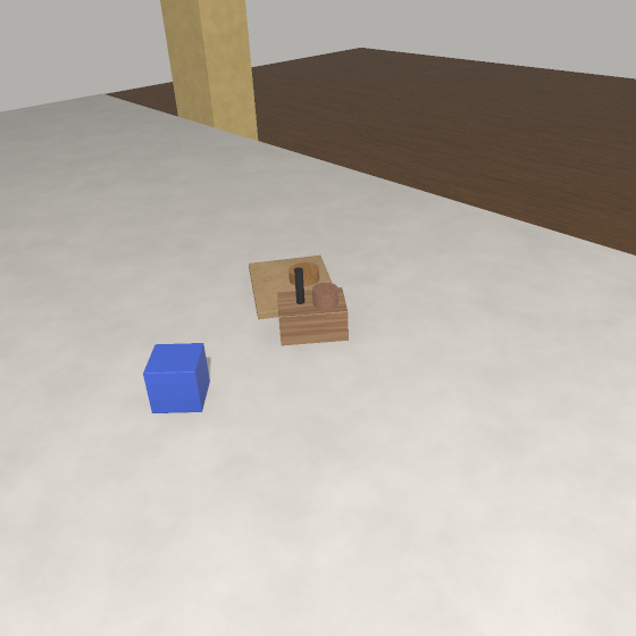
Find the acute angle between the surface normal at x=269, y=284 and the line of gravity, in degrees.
1°
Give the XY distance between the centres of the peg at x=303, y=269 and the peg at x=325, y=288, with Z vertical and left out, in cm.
10.8 centimeters
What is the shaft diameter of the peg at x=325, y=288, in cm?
2.7 centimeters
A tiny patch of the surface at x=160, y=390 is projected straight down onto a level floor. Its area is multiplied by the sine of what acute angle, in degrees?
0°
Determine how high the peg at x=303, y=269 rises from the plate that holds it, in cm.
1.4 centimeters
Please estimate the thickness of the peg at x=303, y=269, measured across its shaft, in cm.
3.7 centimeters
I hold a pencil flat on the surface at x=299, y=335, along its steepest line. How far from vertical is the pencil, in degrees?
0°
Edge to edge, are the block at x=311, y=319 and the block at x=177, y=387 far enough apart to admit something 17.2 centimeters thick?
no
